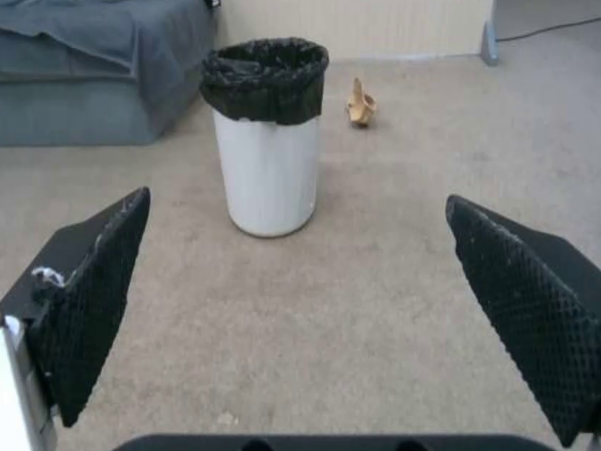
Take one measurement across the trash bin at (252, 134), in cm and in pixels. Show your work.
Real size ≈ 19.9 cm
Edge pixels: (215, 131), (319, 141)
Size in the image = √((319 − 215)² + (141 − 131)²) = 104 px
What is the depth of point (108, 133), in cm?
111.5
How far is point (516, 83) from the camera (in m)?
1.240
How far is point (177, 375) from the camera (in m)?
0.503
